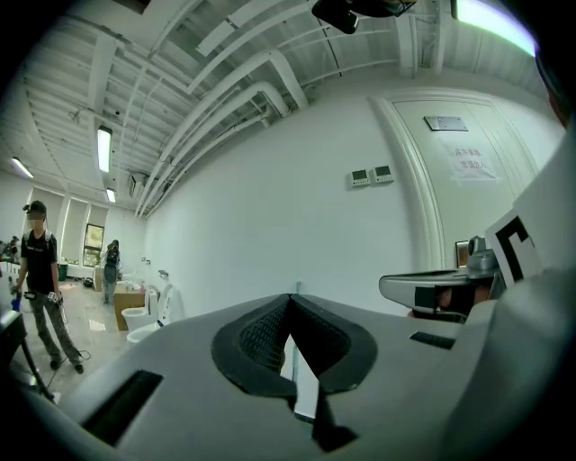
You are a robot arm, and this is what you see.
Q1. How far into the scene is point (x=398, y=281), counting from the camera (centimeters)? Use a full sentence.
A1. Looking through the camera, point (x=398, y=281) is about 12.0 centimeters away.

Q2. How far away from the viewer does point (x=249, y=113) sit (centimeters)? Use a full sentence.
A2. Point (x=249, y=113) sits 107.4 centimeters from the camera.

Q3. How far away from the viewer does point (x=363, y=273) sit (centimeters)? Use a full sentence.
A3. In this image, the depth of point (x=363, y=273) is roughly 53.5 centimeters.

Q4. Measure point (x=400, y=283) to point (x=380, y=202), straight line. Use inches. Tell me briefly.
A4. Straight-line distance, point (x=400, y=283) to point (x=380, y=202): 22.1 inches.

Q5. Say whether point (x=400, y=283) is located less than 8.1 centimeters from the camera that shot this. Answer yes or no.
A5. no

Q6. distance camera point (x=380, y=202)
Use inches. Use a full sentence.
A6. The distance from the camera to point (x=380, y=202) is 21.7 inches.

